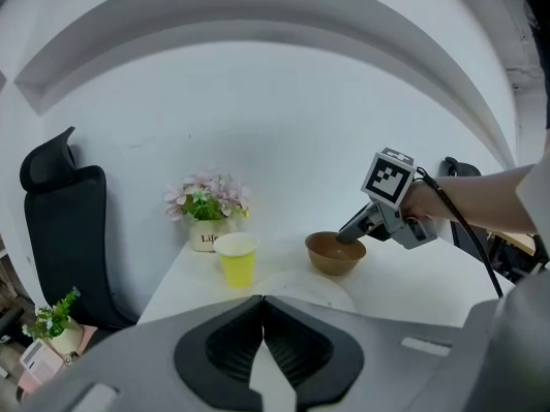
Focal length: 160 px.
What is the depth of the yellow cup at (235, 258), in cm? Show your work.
True size: about 9.6 cm
Edge pixels: (235, 232), (235, 287)
Apparent size = 287 - 232 = 55 px
Distance from the camera = focal length * true size / apparent size = 160 * 9.6 / 55 = 27.9 cm
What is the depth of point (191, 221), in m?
0.341
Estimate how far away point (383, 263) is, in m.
0.288
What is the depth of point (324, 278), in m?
0.260
